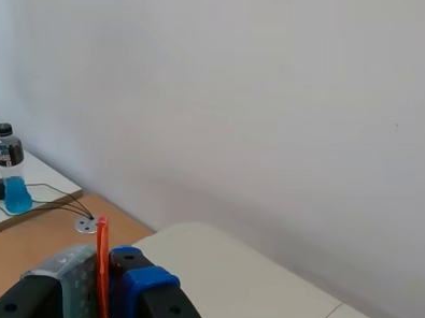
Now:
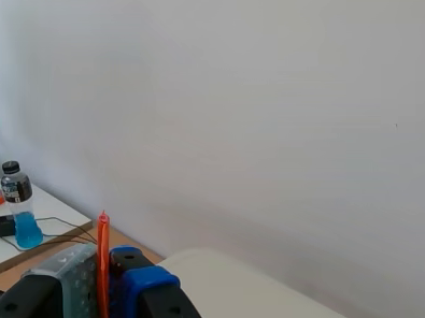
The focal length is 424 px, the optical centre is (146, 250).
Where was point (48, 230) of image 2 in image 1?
[38, 196]
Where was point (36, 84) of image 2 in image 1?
[31, 44]
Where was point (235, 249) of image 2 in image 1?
[225, 225]
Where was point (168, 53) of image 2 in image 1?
[172, 21]
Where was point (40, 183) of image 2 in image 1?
[30, 147]
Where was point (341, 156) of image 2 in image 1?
[338, 139]
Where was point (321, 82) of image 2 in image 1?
[325, 62]
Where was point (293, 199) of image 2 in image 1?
[287, 178]
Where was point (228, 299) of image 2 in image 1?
[220, 273]
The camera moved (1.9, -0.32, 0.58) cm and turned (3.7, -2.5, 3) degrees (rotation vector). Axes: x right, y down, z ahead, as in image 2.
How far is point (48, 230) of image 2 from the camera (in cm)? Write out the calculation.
In image 1: (38, 196)
Lens distortion: small
Without the rotation = (38, 196) rotated by (-3.7, 2.5, -3) degrees = (56, 229)
Disparity in x = 56 − 48 = 8 px, too small to triangulate
Estimated depth ≈ 115.9 cm
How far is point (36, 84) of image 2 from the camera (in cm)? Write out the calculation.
In image 1: (31, 44)
Lens distortion: small
Without the rotation = (31, 44) rotated by (-3.7, 2.5, -3) degrees = (44, 84)
Disparity in x = 44 − 36 = 8 px, too small to triangulate
Estimated depth ≈ 113.9 cm
